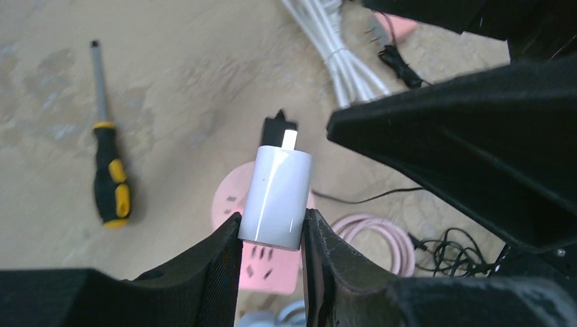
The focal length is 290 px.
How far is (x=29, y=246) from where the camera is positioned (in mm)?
272

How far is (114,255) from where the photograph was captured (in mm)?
282

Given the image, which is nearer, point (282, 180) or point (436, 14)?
point (282, 180)

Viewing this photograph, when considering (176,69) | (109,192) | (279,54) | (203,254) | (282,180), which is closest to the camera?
(203,254)

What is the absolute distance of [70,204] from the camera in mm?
283

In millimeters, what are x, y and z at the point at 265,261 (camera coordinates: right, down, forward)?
(-21, 72, 221)

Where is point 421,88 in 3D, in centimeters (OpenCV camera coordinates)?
(3.9, -2.3, 8.8)

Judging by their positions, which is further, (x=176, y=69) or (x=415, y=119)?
(x=176, y=69)

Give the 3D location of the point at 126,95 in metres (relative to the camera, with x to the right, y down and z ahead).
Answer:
(-0.177, -0.075, 0.308)

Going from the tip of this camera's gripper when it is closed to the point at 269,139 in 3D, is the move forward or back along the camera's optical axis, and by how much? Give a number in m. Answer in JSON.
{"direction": "forward", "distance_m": 0.101}

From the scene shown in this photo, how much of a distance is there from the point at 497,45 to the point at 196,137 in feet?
1.356

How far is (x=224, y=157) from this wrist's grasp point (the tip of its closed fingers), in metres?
0.181

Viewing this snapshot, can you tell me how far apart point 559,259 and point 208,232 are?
41.0 cm

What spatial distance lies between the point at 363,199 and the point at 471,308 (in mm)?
305

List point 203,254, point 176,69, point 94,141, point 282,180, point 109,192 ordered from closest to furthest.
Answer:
point 203,254, point 282,180, point 109,192, point 94,141, point 176,69

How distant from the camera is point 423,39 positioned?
0.378 meters

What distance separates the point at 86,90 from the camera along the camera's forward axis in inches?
11.89

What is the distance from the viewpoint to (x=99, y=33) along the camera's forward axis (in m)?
0.314

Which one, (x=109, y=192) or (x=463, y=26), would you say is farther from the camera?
(x=109, y=192)

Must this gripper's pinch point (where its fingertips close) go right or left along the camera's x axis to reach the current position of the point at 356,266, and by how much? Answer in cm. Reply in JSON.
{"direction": "right", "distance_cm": 2.5}

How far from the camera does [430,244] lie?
0.334 m

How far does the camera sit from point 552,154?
3.12 inches

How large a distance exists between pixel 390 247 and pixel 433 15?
0.245m

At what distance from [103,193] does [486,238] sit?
0.416m

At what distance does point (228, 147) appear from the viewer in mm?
316

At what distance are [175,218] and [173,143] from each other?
7.8cm

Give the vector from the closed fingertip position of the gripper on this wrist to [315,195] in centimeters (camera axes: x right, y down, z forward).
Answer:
(3.2, 0.8, 17.5)
